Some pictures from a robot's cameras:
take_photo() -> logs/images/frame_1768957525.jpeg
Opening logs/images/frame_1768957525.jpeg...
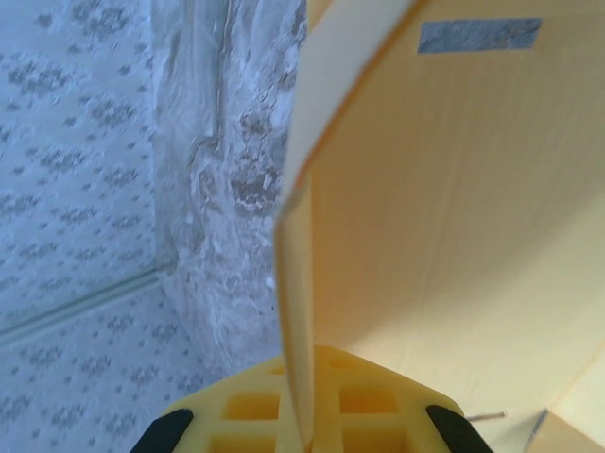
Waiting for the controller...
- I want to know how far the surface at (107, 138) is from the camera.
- Around 18.3 inches
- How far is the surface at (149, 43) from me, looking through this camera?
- Around 15.5 inches
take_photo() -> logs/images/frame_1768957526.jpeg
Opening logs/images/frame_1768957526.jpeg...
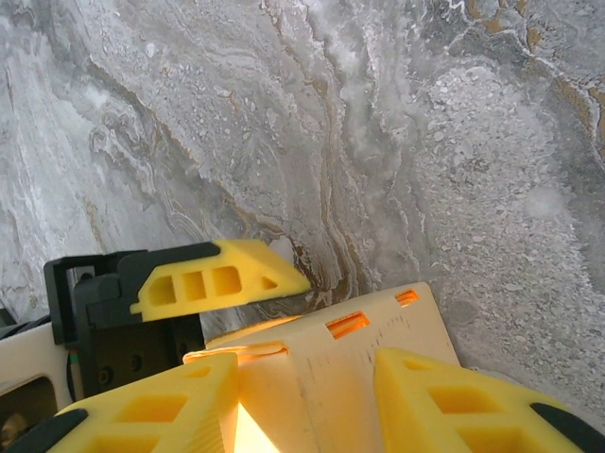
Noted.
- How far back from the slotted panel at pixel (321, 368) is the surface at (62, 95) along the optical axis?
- Around 9.7 inches
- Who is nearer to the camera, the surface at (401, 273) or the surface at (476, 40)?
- The surface at (476, 40)
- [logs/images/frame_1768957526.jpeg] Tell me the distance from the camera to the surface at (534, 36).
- Around 5.3 inches
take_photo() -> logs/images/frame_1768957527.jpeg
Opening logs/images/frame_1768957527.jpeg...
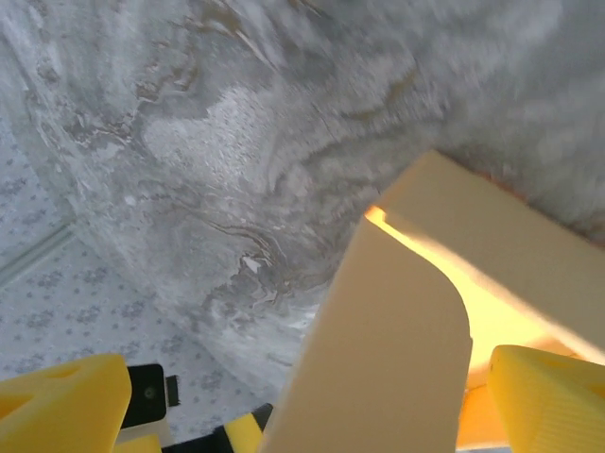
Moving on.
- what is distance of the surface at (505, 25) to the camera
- Around 3.9 inches
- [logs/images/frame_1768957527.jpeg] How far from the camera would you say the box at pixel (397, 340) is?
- Around 3.7 inches
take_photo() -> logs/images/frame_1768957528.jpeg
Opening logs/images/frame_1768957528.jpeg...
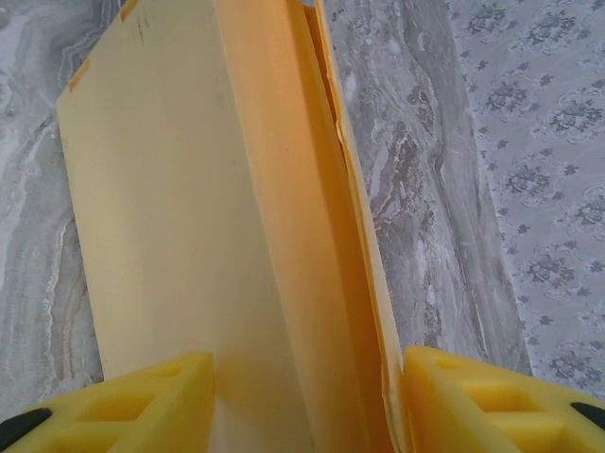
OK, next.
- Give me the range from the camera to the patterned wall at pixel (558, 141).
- Around 17.4 inches
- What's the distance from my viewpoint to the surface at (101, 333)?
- Around 5.4 inches
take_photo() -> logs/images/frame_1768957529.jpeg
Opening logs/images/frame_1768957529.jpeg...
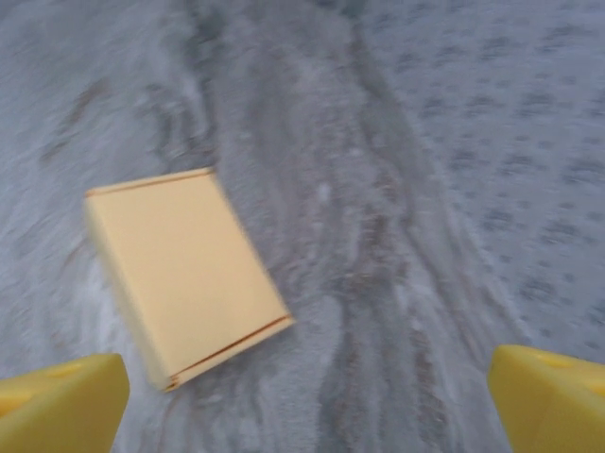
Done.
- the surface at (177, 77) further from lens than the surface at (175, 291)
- Yes
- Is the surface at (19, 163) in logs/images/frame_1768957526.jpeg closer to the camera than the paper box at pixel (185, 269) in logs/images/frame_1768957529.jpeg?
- No
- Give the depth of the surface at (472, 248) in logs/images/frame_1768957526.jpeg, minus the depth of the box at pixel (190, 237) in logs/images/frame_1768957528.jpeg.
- 2.2 inches
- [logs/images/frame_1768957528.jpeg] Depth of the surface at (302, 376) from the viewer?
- Around 3.0 inches
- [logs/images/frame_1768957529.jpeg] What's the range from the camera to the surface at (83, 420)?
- Around 3.0 inches
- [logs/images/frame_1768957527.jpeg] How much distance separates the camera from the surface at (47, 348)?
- Around 28.5 inches
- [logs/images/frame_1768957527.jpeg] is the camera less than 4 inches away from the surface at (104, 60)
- No
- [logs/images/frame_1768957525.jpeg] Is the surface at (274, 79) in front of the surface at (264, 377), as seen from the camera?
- No
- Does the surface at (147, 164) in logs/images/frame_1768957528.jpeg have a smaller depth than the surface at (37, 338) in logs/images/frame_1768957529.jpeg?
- Yes
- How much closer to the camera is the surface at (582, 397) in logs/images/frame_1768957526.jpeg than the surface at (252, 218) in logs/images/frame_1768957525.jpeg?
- 7.2 inches
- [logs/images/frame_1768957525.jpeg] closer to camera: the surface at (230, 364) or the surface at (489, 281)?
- The surface at (489, 281)
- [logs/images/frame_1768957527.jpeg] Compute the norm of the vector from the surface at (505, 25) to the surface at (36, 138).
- Around 21.2 inches
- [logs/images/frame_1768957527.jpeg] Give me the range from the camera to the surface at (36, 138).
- Around 18.2 inches
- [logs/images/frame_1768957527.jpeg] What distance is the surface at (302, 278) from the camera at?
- Around 10.8 inches
